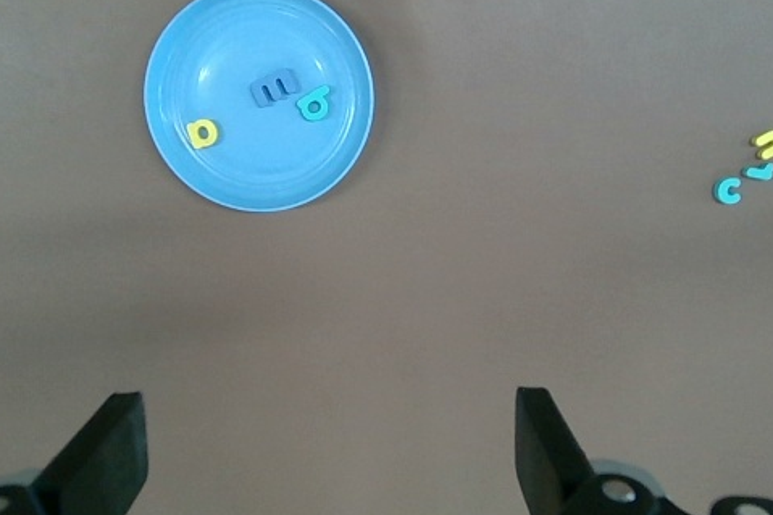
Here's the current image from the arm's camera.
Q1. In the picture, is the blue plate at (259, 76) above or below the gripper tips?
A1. above

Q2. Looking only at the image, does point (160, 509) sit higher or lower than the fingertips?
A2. lower

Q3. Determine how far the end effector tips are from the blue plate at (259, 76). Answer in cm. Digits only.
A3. 42.9

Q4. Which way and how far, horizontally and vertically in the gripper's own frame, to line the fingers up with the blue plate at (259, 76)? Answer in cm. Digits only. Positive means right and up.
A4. (-9.2, 10.6)

